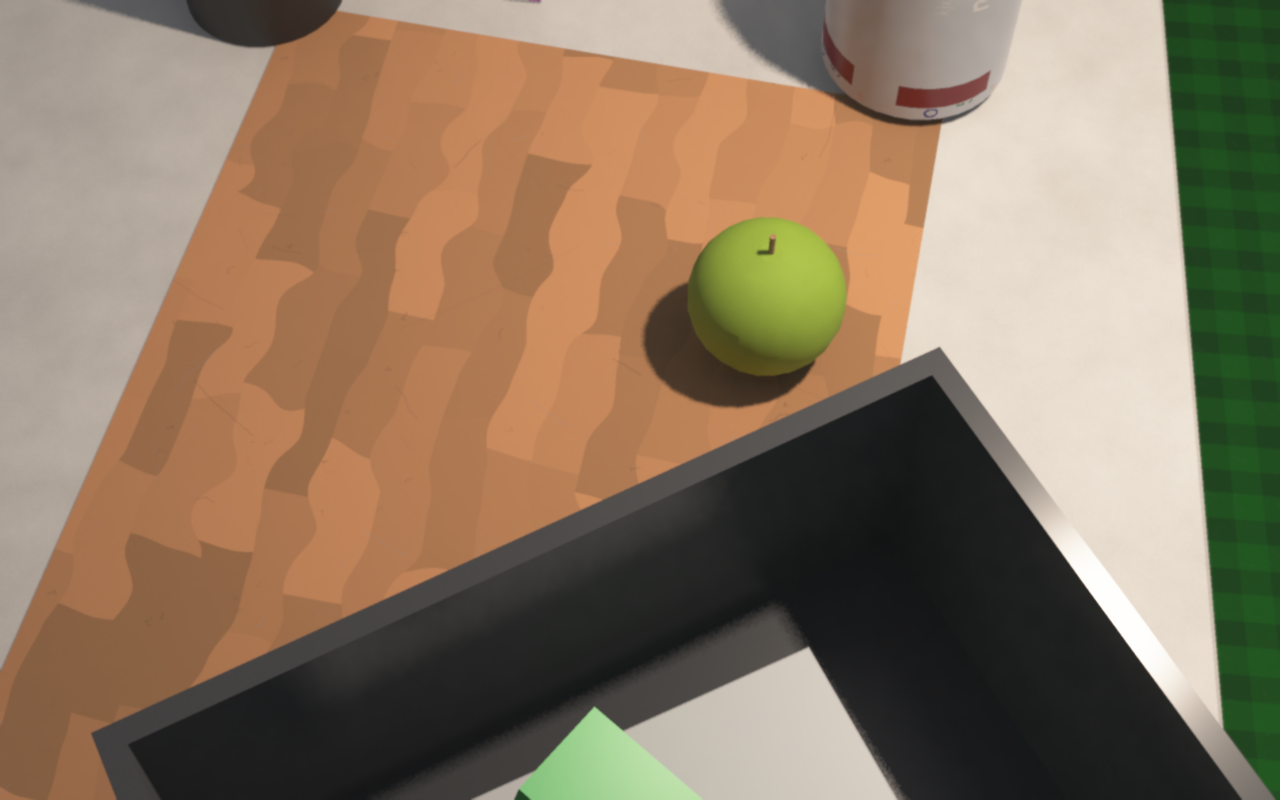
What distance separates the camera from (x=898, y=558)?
0.710m

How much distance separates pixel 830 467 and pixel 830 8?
0.269 metres

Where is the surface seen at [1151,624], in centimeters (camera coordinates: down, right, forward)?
(8.6, 19.5, 69.9)

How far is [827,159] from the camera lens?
82.1 cm

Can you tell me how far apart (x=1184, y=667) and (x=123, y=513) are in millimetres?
414

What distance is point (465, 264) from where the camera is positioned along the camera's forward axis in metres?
0.789

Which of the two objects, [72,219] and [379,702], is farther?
[72,219]

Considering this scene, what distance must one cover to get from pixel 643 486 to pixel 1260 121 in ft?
4.616

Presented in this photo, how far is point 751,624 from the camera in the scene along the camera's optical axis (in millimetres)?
694

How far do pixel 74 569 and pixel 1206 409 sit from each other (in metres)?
1.180

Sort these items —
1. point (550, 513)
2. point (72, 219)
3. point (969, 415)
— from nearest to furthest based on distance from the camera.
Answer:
point (969, 415)
point (550, 513)
point (72, 219)

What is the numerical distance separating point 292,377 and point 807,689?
25.6cm

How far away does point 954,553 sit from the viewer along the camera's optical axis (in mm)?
661

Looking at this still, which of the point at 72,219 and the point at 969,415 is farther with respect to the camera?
the point at 72,219

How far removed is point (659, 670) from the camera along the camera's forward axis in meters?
0.684

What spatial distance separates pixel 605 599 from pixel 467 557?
0.330ft

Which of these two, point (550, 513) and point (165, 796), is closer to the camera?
point (165, 796)

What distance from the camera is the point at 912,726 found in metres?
0.673

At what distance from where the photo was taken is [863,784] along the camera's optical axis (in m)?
0.630

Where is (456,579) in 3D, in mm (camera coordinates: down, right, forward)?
(56, -57, 574)

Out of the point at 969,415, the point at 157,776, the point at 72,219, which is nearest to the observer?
the point at 157,776

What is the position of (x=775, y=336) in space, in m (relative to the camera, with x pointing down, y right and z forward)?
(-0.025, 0.053, 0.717)

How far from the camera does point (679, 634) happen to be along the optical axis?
68.5 centimetres
